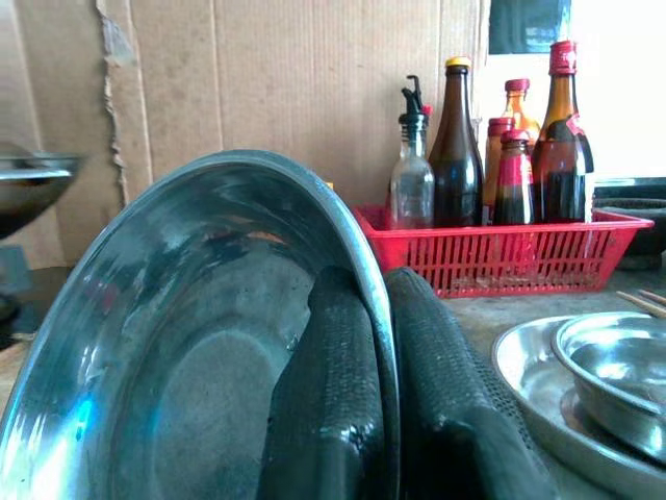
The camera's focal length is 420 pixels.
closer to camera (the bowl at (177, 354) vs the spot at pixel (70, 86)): The bowl at (177, 354)
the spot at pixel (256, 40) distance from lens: 59.7 centimeters
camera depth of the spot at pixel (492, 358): 26.3 centimeters
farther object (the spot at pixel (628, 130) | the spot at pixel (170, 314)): The spot at pixel (628, 130)
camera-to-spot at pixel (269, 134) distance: 62.6 centimeters
